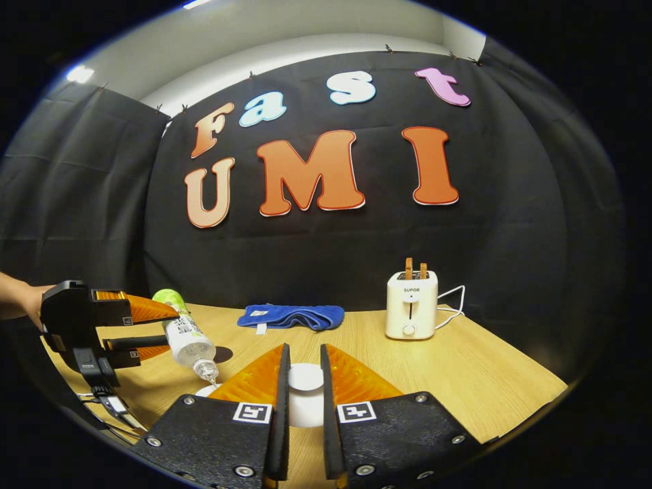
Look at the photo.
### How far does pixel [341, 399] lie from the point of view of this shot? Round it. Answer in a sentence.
Pixel [341, 399] sits about 8 cm away.

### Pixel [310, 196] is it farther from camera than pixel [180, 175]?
No.

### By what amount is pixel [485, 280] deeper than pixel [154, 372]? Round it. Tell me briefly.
Close to 25 cm.

